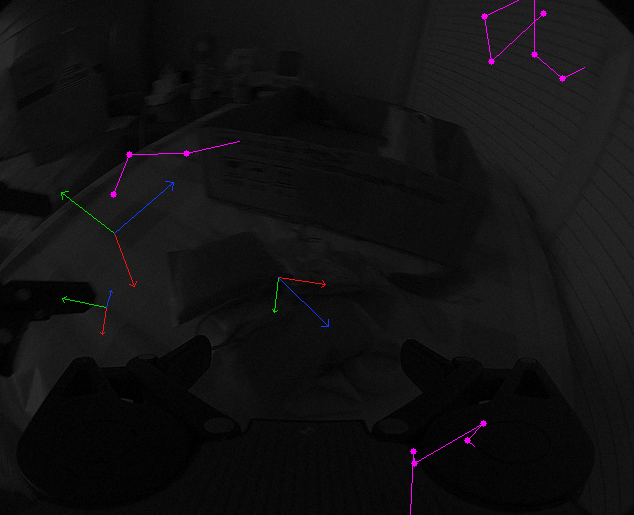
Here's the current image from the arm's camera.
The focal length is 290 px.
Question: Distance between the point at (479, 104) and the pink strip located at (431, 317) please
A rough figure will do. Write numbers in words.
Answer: Fifty-nine centimetres

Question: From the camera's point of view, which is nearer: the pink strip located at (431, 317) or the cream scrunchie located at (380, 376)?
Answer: The cream scrunchie

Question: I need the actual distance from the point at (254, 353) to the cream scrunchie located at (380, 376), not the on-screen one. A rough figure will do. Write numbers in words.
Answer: Seven centimetres

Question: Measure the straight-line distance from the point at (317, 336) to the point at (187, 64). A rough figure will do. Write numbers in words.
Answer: One hundred five centimetres

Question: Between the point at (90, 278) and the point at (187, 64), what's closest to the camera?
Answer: The point at (90, 278)

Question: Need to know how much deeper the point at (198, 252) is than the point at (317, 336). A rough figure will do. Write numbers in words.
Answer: Three centimetres

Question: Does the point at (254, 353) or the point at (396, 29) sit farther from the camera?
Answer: The point at (396, 29)

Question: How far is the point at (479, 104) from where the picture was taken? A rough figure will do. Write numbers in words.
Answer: Fifty-one centimetres

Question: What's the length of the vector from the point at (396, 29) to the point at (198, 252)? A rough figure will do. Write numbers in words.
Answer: One hundred two centimetres

